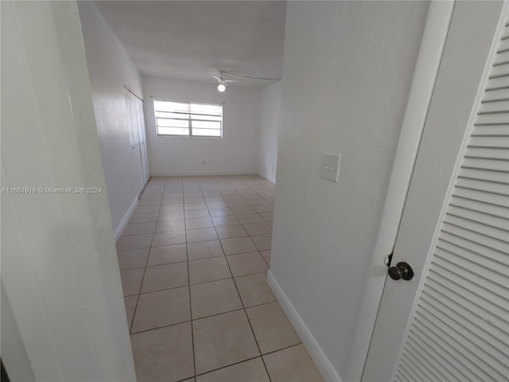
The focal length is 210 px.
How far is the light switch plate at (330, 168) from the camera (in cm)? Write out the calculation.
Opposite edges: (330, 154), (331, 181)
Actual size ≈ 12.8 cm
Apparent size = √((331 − 330)² + (181 − 154)²) = 27 px
Depth = focal length × actual size ÷ apparent size = 210 × 12.8 ÷ 27 = 99.6 cm
